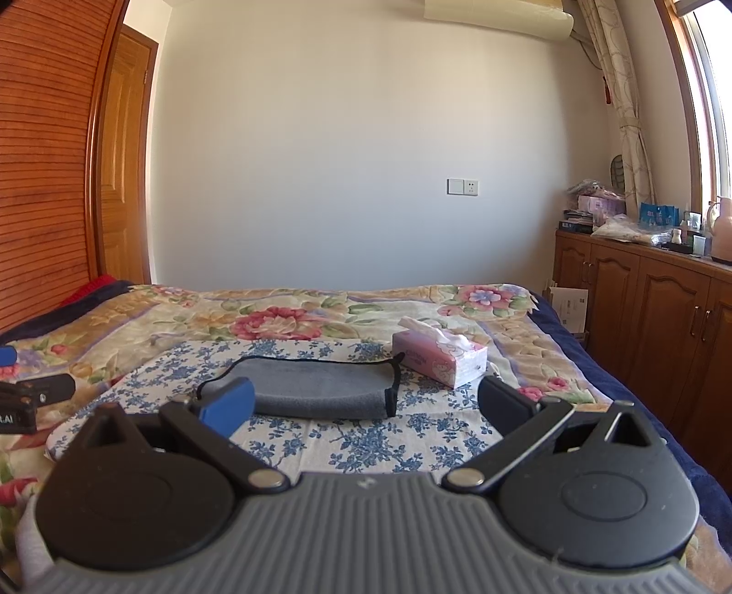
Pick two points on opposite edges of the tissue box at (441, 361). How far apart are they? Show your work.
Actual size: about 16.8 cm
Edge pixels: (392, 351), (485, 370)
Size in pixels = sqrt((485 - 392)^2 + (370 - 351)^2) = 95 px
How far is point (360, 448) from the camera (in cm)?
37.1
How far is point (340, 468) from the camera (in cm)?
33.6
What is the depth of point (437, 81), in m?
1.516
